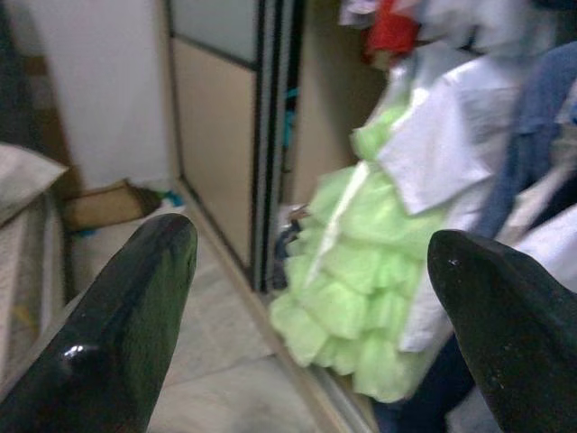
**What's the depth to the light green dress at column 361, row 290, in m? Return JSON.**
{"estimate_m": 0.632}

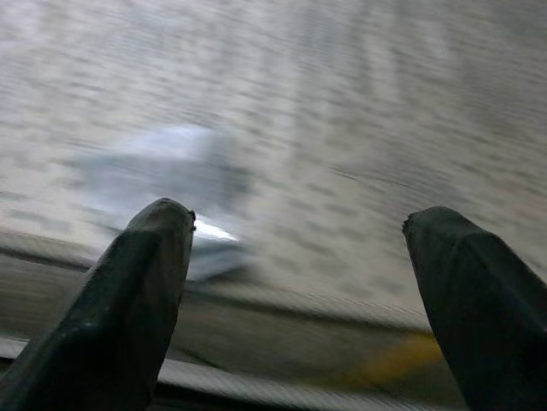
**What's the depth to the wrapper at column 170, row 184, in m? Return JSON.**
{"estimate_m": 0.174}

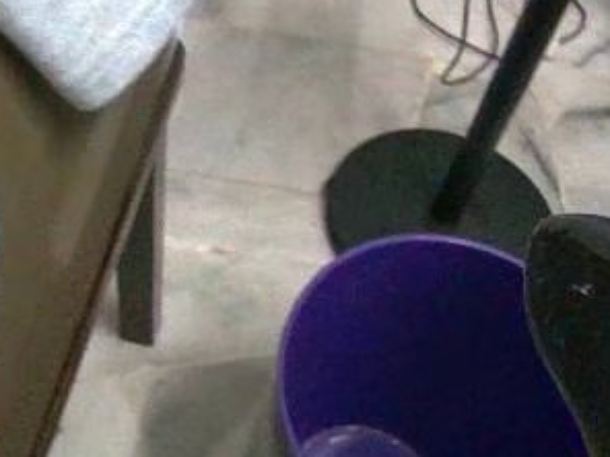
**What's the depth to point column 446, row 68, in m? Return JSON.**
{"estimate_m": 1.250}

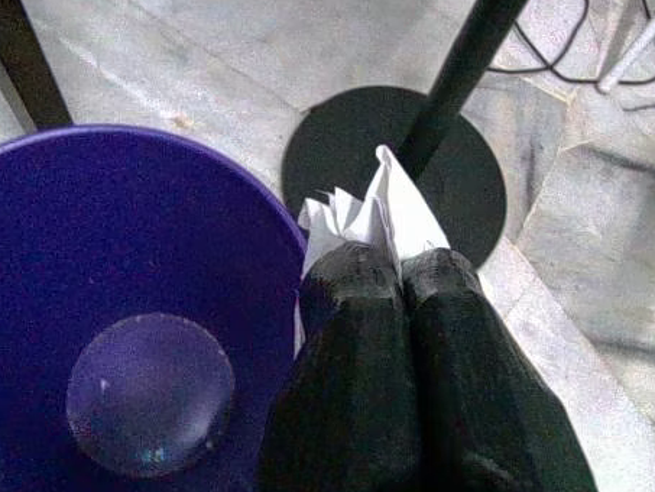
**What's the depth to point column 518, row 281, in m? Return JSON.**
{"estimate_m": 0.746}

